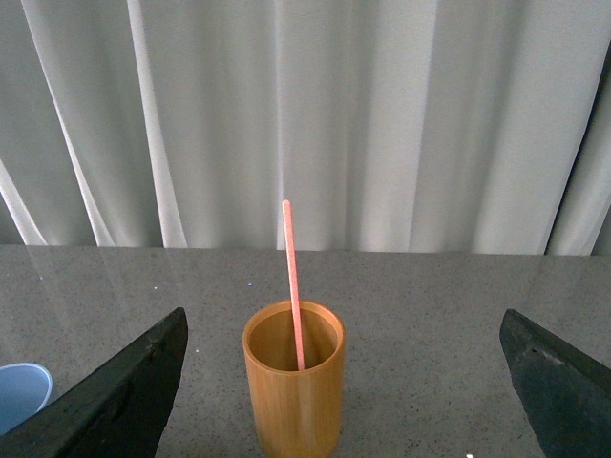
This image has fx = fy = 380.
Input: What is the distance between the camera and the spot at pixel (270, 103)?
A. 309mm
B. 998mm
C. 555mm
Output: C
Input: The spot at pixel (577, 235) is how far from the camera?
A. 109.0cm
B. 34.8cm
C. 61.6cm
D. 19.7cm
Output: C
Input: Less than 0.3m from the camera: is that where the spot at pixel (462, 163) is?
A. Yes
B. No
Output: B
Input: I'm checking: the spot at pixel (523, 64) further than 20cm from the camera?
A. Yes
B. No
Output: A
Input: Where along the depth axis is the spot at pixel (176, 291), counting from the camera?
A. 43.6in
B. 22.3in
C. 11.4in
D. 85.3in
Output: B
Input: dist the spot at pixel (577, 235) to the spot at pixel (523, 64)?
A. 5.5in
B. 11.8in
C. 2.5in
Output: B
